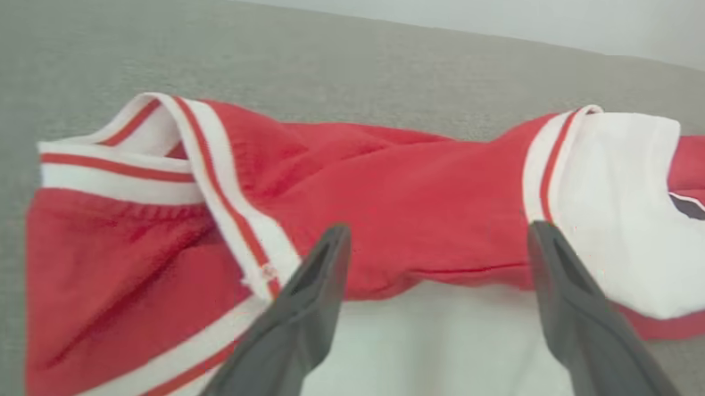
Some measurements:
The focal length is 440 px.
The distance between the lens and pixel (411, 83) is 29.8 centimetres.
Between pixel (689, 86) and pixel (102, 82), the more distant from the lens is pixel (689, 86).
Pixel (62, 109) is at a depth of 21.6 centimetres.
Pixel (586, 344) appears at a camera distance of 6.9 centimetres.
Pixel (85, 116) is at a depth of 21.5 centimetres.
